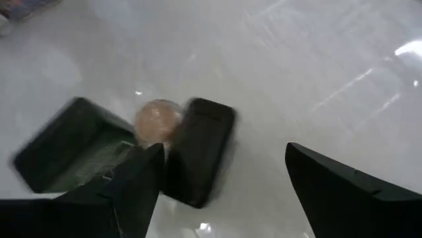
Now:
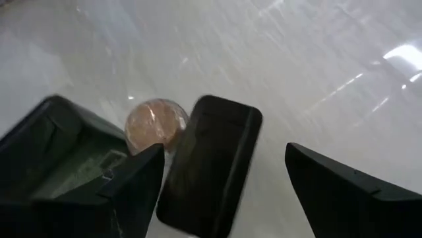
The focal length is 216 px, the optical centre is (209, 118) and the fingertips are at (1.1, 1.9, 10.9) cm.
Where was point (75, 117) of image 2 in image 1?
[96, 115]
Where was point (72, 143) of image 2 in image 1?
[92, 134]
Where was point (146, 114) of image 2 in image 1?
[150, 111]
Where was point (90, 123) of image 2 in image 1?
[106, 120]
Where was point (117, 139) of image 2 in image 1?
[127, 132]
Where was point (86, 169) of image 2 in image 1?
[102, 155]
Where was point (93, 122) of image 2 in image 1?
[109, 119]
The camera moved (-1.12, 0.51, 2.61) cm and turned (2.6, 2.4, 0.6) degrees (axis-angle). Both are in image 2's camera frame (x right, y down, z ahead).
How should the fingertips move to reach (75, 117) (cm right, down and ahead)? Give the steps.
Match in image 1: (96, 115)
Lens distortion: small
Without the rotation = (96, 115) rotated by (-2.6, -2.4, -0.6) degrees = (84, 126)
Disparity in x = 84 − 75 = 9 px, too small to triangulate
Depth ≈ 10.6 cm
Right of the camera = (x − centre x) × depth ÷ focal length = (75 − 209) × 10.6 ÷ 216 = -6.6 cm
Down from the camera = (y − centre y) × depth ÷ focal length = (117 − 118) × 10.6 ÷ 216 = 0.0 cm
From the fingertips = (right, down, depth) − fingertips = (-6.6, 0.0, 10.6) − (1.1, 1.9, 10.9) = (-7.7, -1.9, -0.3) cm
Is that point where the fingertips would close? no
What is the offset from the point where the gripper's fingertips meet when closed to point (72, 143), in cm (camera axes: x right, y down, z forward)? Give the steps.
Match in image 1: (92, 134)
Lens distortion: small
Without the rotation = (92, 134) rotated by (-2.6, -2.4, -0.6) degrees = (80, 146)
Disparity in x = 80 − 72 = 8 px, too small to triangulate
Depth ≈ 10.4 cm
Right of the camera = (x − centre x) × depth ÷ focal length = (72 − 209) × 10.4 ÷ 216 = -6.6 cm
Down from the camera = (y − centre y) × depth ÷ focal length = (143 − 118) × 10.4 ÷ 216 = 1.2 cm
From the fingertips = (right, down, depth) − fingertips = (-6.6, 1.2, 10.4) − (1.1, 1.9, 10.9) = (-7.7, -0.7, -0.5) cm
Is that point where the fingertips would close? no
